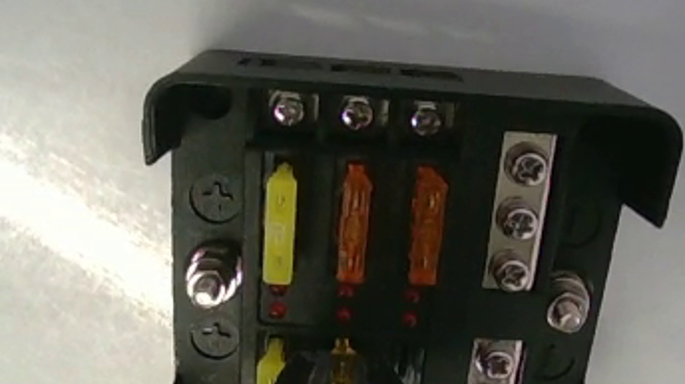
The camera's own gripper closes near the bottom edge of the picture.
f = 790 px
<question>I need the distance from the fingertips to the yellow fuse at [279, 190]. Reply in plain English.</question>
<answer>My estimate: 0.036 m.</answer>
